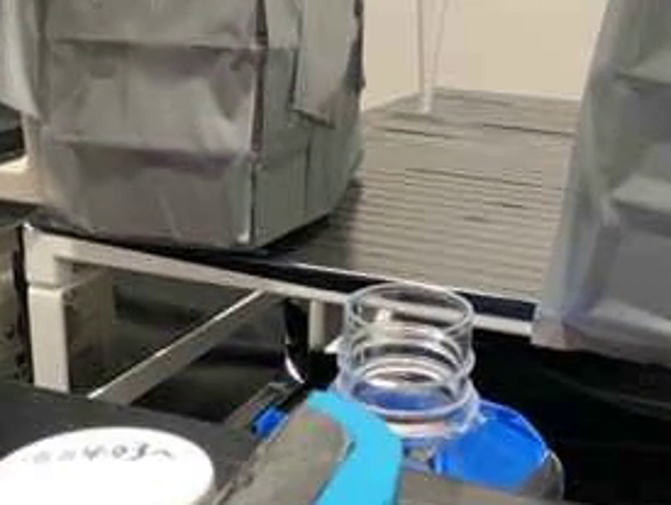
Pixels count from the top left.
Depth to the spot at pixel (345, 152), please. [cm] Round it. Number only. 45
Give me the range from the camera to the spot at pixel (91, 150). [cm] Round it. Number only. 40
Can you measure the spot at pixel (574, 230) to the spot at pixel (262, 245) in cm? Round it. Number only. 13
Compare the depth of the spot at pixel (574, 230) and the spot at pixel (462, 86). Which is farther? spot at pixel (462, 86)
Check which of the spot at pixel (262, 245) and the spot at pixel (645, 186) is farther from the camera. spot at pixel (262, 245)
Say whether the spot at pixel (274, 6) is located less than 20 cm from the camera that shot this. No
